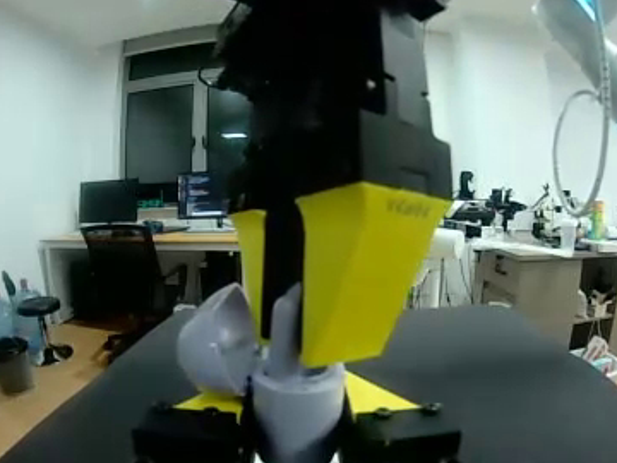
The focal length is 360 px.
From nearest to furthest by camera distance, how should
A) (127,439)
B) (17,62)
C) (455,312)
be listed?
(127,439) → (455,312) → (17,62)

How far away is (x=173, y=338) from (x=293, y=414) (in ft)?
1.722

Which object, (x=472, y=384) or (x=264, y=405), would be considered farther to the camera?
(x=472, y=384)

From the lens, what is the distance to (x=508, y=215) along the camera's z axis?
1668 millimetres

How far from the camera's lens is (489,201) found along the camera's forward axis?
65.53 inches

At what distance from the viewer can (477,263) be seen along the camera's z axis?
170.0cm

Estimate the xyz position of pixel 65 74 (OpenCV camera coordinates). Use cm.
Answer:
(-202.5, -134.3, 232.6)

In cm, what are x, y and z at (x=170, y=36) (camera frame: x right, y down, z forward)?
(-126.1, -181.8, 282.5)

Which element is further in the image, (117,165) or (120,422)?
(117,165)

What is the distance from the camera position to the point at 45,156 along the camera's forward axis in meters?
2.200

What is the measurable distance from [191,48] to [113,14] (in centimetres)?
87.8

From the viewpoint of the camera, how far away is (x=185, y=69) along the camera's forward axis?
2.971 m

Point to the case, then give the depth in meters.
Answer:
[295,417], 0.080 meters

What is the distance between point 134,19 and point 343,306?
324.9 centimetres

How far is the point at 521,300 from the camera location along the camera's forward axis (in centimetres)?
130.1

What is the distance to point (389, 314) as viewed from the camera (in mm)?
71

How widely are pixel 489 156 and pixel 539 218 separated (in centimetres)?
63.6

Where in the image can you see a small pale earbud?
(281, 318)

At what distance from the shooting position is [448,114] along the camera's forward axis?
271.0 centimetres
